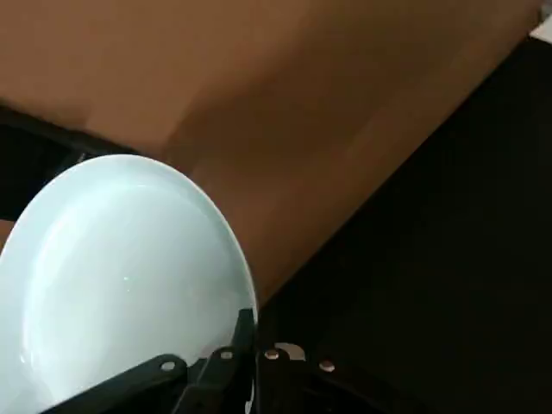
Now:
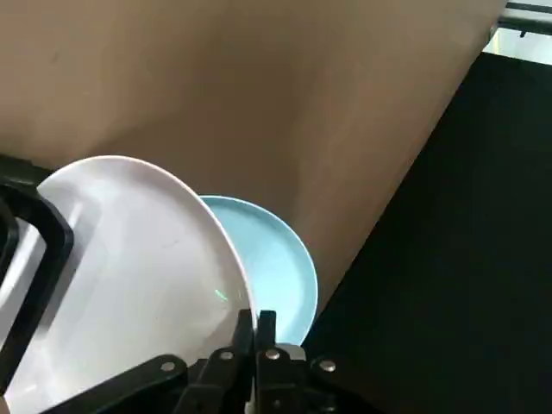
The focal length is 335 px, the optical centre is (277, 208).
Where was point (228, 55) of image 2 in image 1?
out of view
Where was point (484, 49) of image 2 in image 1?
[532, 33]
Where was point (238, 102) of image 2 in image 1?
[114, 35]
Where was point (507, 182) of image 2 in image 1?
[500, 198]
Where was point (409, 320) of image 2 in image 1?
[351, 319]
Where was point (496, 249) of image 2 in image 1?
[461, 271]
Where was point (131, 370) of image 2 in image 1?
on the gripper
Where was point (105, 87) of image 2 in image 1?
out of view
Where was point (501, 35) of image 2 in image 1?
out of view
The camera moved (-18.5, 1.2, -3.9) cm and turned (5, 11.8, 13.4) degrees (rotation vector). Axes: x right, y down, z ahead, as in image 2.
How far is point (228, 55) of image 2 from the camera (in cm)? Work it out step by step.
In image 1: out of view, so can't triangulate
Estimated depth: about 26.1 cm
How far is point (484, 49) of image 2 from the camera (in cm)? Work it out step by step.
In image 1: (532, 33)
Lens distortion: small
Corrected for the turn = (532, 33) rotated by (-5, -11.8, -13.4) degrees = (394, 46)
Parallax in x = 394 - 484 = -90 px
Pixels from centre = 394 - 277 = 117 px
Depth = (focal length * move right - pixels from centre * move ahead) / parallax = (335 * (-18.5) - 117 * (-3.9)) / (-90) = (-6197.5 - (-456.3)) / (-90) = -5741.2 / (-90) = 63.8 cm
